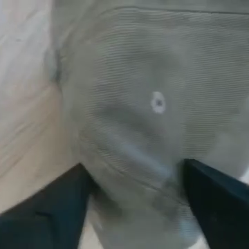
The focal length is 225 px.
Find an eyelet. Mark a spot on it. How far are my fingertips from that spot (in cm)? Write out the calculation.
Where the fingertips would meet: pixel (135, 166), depth ≈ 11.0 cm
Eyelet: pixel (158, 102), depth ≈ 10.7 cm
Ahead = object depth − fingertip depth = 10.7 − 11.0 = -0.3 cm
Right of the fingertips ≈ 1.1 cm
Down from the fingertips ≈ -3.1 cm
Total distance = √(ahead² + right² + down²) = √((-0.3)² + 1.1² + (-3.1)²) = 3.3 cm
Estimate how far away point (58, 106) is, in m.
0.132
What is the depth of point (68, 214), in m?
0.072
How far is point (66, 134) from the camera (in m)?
0.136
